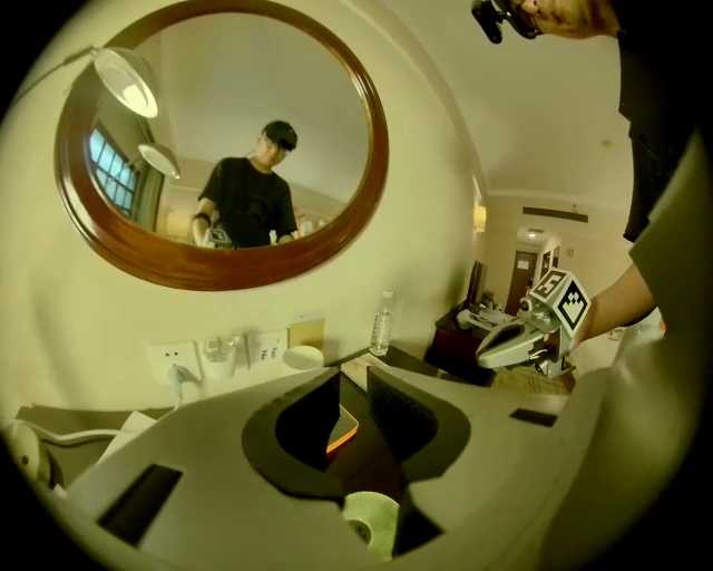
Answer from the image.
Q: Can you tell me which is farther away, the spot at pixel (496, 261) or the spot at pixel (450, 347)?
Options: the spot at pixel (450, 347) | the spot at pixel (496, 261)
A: the spot at pixel (496, 261)
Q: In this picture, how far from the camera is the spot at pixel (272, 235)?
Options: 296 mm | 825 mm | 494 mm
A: 296 mm
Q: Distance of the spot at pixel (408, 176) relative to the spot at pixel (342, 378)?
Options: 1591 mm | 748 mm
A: 748 mm
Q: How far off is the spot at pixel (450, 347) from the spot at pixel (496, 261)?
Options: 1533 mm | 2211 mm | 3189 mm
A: 3189 mm
